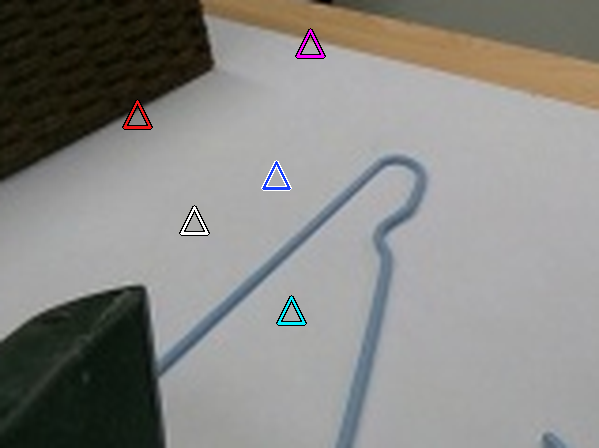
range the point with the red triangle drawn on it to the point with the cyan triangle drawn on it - 23 cm
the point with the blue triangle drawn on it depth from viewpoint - 46 cm
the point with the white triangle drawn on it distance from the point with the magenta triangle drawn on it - 21 cm
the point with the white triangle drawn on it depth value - 44 cm
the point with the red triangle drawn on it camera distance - 55 cm
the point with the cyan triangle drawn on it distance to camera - 36 cm
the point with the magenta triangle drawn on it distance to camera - 60 cm
